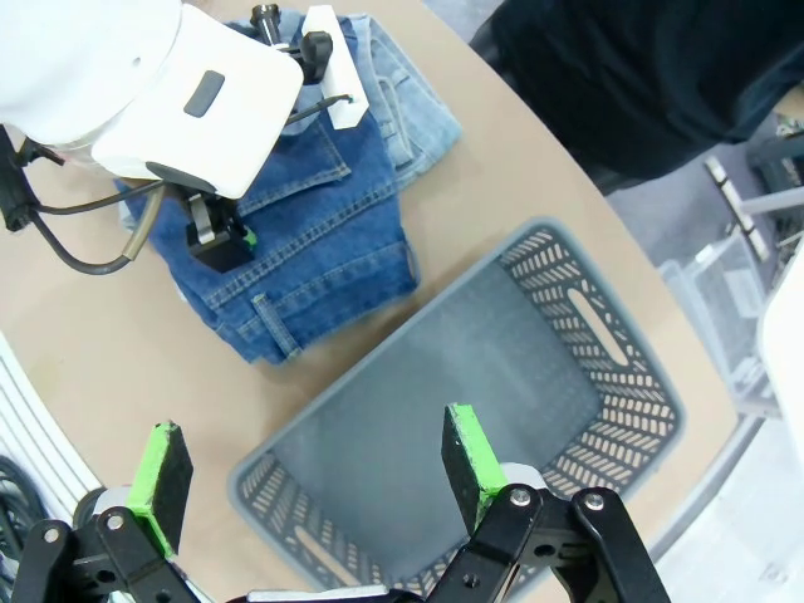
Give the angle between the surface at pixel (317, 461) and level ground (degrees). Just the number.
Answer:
0
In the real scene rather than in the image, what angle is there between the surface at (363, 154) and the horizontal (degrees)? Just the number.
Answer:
2
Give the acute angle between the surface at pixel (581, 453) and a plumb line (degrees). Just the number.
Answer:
2
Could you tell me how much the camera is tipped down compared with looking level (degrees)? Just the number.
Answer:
82
